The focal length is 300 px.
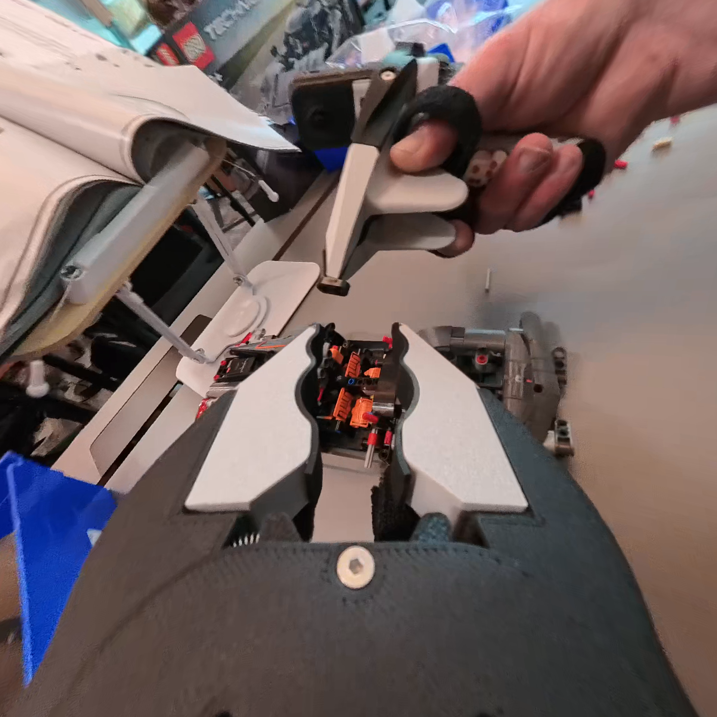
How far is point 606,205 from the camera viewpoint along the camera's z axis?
250 mm

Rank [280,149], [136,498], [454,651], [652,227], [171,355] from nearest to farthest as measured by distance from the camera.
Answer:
[454,651] < [136,498] < [652,227] < [280,149] < [171,355]

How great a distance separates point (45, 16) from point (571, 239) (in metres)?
0.63

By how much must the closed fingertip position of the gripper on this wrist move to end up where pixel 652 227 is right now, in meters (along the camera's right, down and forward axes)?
(0.216, -0.081, 0.070)

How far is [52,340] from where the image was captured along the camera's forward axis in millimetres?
225

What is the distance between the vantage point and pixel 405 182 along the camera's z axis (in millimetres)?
147

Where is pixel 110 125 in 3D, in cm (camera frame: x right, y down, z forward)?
(-20.3, -19.0, 24.6)

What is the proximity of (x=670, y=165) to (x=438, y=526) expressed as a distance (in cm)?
35.2

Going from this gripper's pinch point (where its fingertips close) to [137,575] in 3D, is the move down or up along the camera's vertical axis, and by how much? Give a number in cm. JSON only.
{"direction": "down", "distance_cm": 5.3}

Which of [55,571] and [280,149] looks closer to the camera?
[55,571]

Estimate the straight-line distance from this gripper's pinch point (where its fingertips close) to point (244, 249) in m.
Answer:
0.52

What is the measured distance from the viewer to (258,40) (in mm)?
460

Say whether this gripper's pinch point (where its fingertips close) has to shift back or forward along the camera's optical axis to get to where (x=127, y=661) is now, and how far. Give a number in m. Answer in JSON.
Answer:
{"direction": "back", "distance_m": 0.112}

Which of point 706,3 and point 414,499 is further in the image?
point 706,3

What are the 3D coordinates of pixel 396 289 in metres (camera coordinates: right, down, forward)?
(0.040, -0.072, 0.317)

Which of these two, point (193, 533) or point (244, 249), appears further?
point (244, 249)

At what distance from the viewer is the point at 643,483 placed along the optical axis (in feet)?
0.50

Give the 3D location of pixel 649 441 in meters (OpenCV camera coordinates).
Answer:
(0.156, 0.044, 0.161)

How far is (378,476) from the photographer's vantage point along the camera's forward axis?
22.0cm

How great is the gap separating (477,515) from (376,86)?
18.3cm

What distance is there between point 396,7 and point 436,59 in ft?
1.54

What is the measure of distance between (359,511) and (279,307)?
0.912ft

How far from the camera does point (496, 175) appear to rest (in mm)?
164

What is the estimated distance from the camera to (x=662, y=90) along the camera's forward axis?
0.15 metres

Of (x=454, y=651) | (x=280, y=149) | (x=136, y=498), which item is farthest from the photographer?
(x=280, y=149)

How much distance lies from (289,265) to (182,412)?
248mm

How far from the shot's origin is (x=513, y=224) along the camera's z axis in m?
0.18
